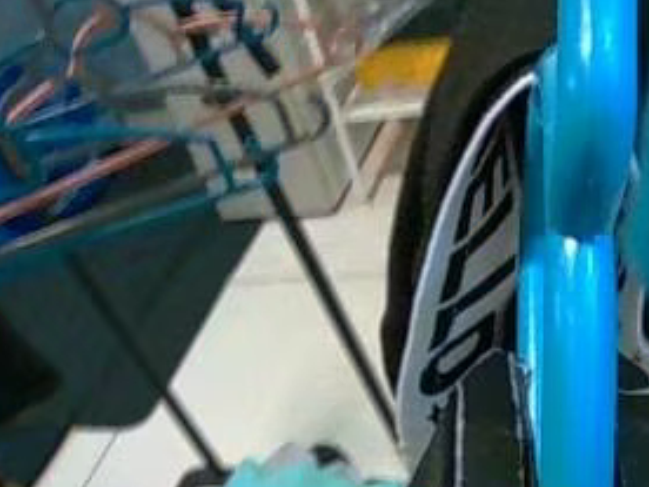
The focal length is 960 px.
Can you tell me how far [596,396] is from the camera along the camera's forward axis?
7.6 cm

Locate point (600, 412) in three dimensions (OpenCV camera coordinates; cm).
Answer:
(2.2, 1.4, 7.5)

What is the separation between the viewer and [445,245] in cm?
12.8

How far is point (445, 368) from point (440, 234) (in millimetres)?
20

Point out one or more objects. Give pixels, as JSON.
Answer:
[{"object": "hanger", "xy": [572, 161]}]

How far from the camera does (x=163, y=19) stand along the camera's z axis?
0.781 meters

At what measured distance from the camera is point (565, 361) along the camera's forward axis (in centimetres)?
7.7

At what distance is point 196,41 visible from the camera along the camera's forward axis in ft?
2.556

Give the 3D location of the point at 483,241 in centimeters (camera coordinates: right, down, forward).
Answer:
(2.1, 0.0, 12.9)

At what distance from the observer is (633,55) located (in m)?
0.083

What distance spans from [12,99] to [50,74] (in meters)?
0.031

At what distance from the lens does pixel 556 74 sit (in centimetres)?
8.4

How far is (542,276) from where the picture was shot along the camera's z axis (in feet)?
0.274
